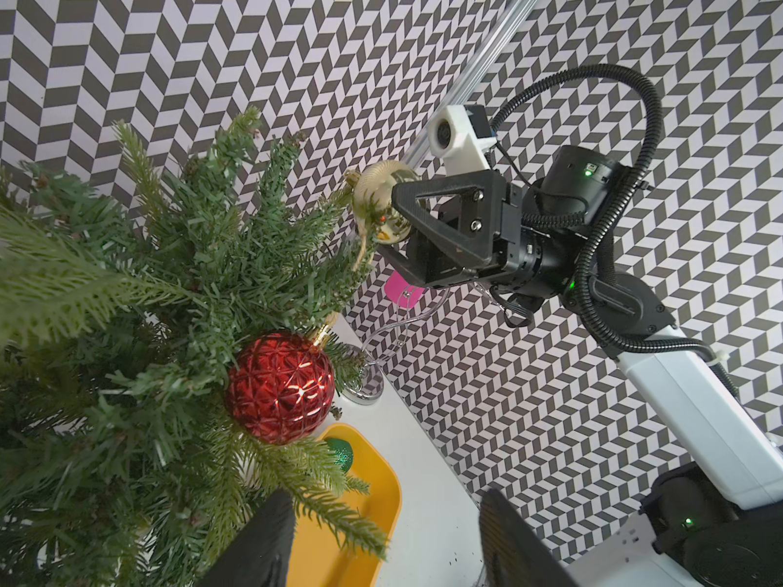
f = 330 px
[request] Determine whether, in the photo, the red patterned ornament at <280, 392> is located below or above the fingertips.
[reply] Above
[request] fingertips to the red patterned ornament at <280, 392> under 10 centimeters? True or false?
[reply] True
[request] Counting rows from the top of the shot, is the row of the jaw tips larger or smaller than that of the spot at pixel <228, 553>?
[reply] Smaller
